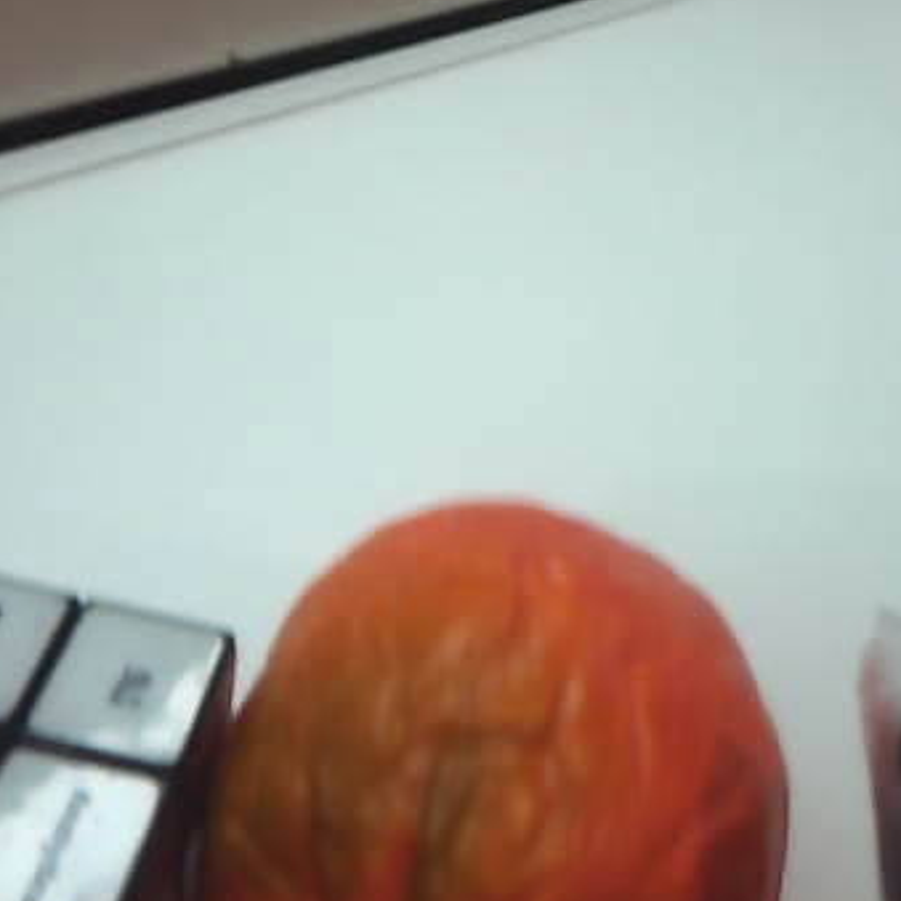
### side-to-side offset of the fruit from fingertips
(in cm) Tell me briefly.
0.7 centimetres to the right, more or less.

### Moving forward 1.2 centimetres along where it's aimed, does the hand stay short of the fruit? Answer yes or no.
yes

